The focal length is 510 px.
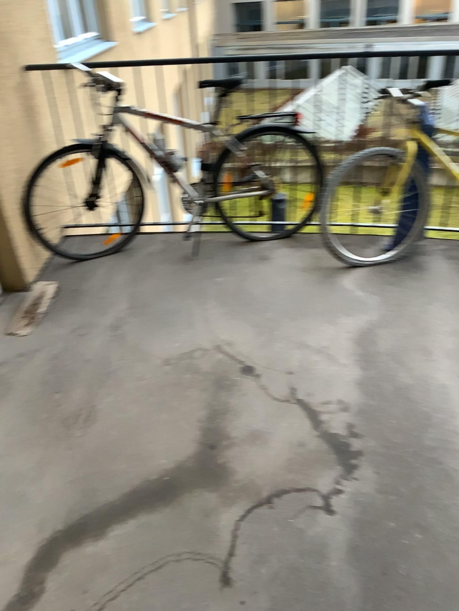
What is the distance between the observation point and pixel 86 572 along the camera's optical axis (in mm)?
1400

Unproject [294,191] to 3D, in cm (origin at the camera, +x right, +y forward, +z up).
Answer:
(39, 303, 65)

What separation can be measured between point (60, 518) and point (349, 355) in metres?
1.26

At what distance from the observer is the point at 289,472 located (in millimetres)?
1647

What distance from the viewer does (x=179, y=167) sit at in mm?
2896

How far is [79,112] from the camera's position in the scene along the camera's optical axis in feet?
11.2

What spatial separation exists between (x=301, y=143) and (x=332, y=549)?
2.22 metres

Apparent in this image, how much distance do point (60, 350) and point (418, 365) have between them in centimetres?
155

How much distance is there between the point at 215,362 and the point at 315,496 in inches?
29.6

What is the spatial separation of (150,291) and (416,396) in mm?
1424

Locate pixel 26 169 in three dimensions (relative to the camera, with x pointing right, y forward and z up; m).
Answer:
(-1.08, 2.71, 0.69)

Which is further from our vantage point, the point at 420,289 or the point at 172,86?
the point at 172,86

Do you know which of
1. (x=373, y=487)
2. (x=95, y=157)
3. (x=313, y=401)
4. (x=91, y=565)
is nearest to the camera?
(x=91, y=565)

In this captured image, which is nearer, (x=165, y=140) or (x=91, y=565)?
(x=91, y=565)

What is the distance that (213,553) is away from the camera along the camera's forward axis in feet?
4.68

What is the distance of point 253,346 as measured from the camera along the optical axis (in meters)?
2.23

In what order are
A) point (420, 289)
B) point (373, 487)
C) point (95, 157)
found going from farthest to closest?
point (95, 157), point (420, 289), point (373, 487)

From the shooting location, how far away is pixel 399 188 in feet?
8.93

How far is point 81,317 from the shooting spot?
2.50 meters

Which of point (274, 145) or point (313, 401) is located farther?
point (274, 145)

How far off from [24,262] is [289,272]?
4.72 ft

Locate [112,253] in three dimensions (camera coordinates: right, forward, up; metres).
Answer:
(-0.71, 3.12, 0.28)

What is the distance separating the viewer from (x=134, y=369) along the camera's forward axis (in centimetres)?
214
